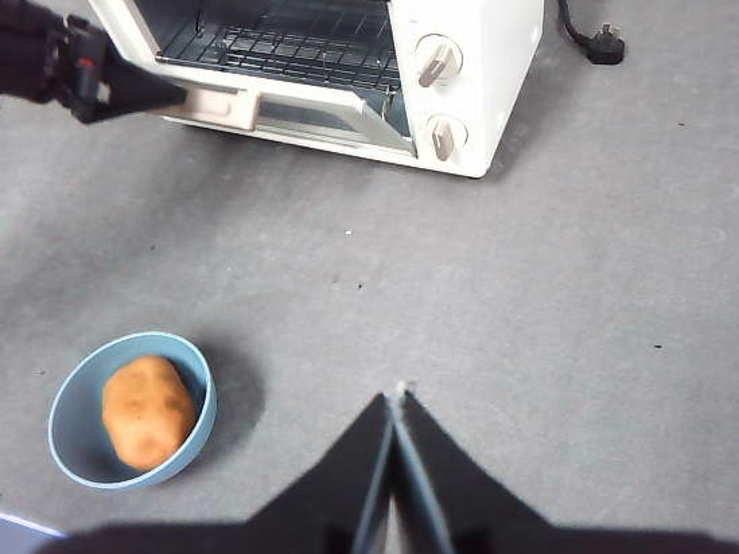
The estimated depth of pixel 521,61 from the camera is 583 mm.
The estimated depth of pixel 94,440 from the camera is 479 mm.
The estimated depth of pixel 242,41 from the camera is 627 mm.
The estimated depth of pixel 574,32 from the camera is 662 mm.
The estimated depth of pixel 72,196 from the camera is 667 mm.
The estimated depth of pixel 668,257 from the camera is 505 mm.
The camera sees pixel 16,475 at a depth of 501 mm.
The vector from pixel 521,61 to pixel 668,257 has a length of 232 mm.
